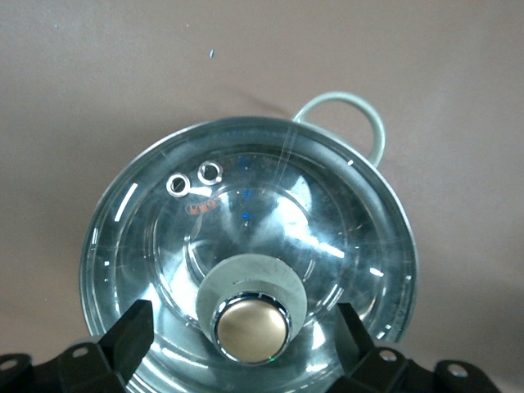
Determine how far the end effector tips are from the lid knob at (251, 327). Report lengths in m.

Roughly 0.006 m

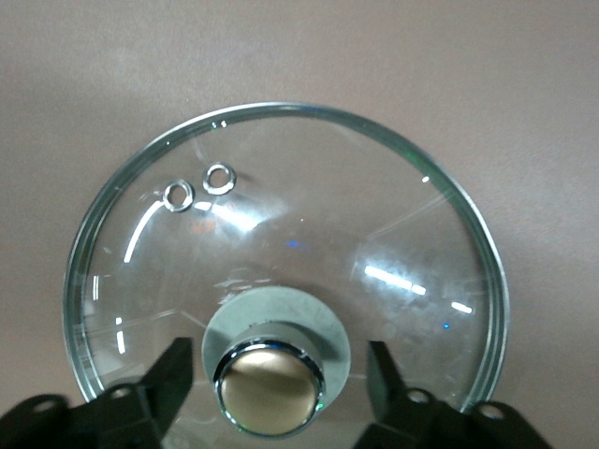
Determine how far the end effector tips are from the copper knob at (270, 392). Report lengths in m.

Roughly 0.019 m

